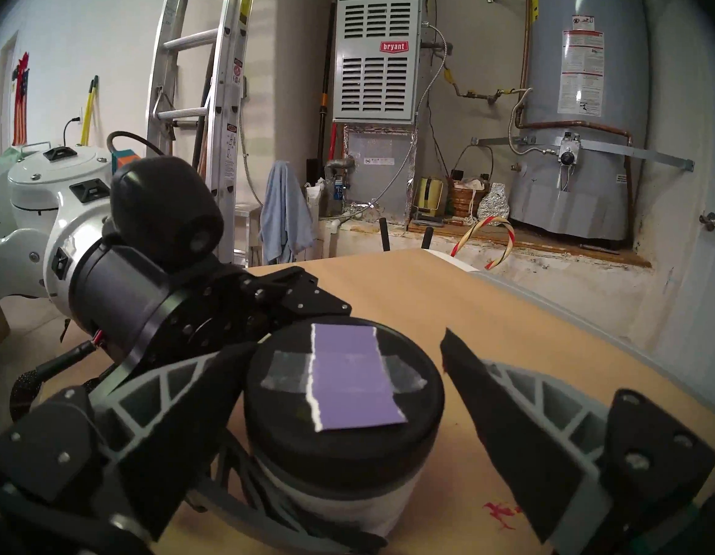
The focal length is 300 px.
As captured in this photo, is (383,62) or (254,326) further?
(383,62)

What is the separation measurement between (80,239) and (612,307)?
1700 millimetres

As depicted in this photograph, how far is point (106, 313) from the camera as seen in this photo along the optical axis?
4.78 inches

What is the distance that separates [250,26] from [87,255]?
61.56 inches

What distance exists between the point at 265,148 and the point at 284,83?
1.068 feet

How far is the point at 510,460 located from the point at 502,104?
6.781 feet

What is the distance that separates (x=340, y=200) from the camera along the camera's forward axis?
5.060 feet

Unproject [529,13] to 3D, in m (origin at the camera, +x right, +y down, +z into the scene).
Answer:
(0.855, -1.291, 1.168)

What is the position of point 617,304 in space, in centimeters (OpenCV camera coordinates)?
(117.7, 12.4, 119.9)

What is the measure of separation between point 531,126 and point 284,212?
1.204 metres

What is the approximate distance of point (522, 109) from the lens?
1.347m

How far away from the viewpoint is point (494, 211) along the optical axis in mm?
1512

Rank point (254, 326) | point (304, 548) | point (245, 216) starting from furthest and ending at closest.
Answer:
point (245, 216), point (254, 326), point (304, 548)

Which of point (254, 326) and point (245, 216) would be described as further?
point (245, 216)

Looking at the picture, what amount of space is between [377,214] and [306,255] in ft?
1.364

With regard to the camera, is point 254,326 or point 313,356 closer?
point 313,356

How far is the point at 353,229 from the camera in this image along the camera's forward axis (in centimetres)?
137.7

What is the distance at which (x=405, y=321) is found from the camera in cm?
29.0

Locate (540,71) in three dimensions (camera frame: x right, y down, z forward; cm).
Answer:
(85.2, -95.2, 119.7)

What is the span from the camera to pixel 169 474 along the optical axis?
62mm

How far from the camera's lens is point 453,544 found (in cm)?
11.6

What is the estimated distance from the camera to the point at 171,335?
0.124 meters

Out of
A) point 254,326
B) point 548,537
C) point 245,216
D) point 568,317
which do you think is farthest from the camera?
point 245,216
